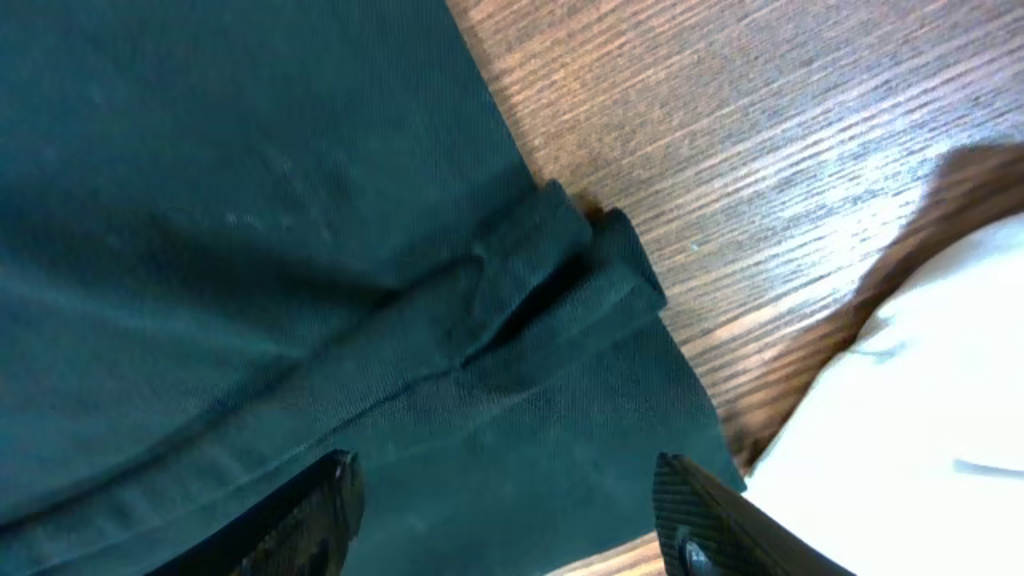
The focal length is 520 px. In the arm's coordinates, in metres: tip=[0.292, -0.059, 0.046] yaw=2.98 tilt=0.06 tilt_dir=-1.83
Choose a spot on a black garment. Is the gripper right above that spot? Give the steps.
Black garment: at (304, 282)
Where the gripper would land: (506, 340)
Offset right in the picture ≈ -0.056 m
Offset up in the picture ≈ 0.015 m
Picture right, in the arm's axes = (cos(yaw), sin(yaw)) = (cos(2.98), sin(2.98)) = (-0.987, 0.161)
Picture up, in the arm's axes = (-sin(yaw), cos(yaw)) = (-0.161, -0.987)
Move = offset right · picture right + offset up · picture up = -0.056 · (-0.987, 0.161) + 0.015 · (-0.161, -0.987) = (0.053, -0.024) m
New position = tip + move = (0.292, -0.059) + (0.053, -0.024) = (0.345, -0.083) m
Distance to move = √(0.053² + (-0.024)²) = 0.058 m
Lined up (within 0.02 m)? 0.058 ≥ 0.02, so no
